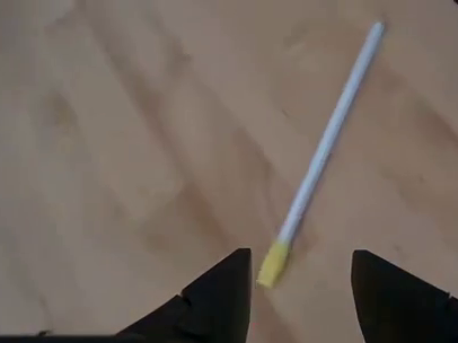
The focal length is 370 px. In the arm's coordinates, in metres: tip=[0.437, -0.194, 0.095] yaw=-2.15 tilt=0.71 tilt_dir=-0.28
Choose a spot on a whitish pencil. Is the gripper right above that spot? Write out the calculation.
Whitish pencil: pixel (324, 147)
Going straight down, the gripper lands at: (338, 296)
Error right in the picture ≈ -0.003 m
Error up in the picture ≈ 0.088 m
Picture right, in the arm's axes = (cos(yaw), sin(yaw)) = (cos(-2.15), sin(-2.15)) = (-0.547, -0.837)
Picture up, in the arm's axes = (-sin(yaw), cos(yaw)) = (0.837, -0.547)
Move = error right × picture right + error up × picture up = -0.003 × (-0.547, -0.837) + 0.088 × (0.837, -0.547) = (0.075, -0.046) m
Target = tip + move = (0.437, -0.194) + (0.075, -0.046) = (0.512, -0.240) m
Distance to move = √(0.075² + (-0.046)²) = 0.088 m
Lined up (within 0.02 m)? 0.088 ≥ 0.02, so no
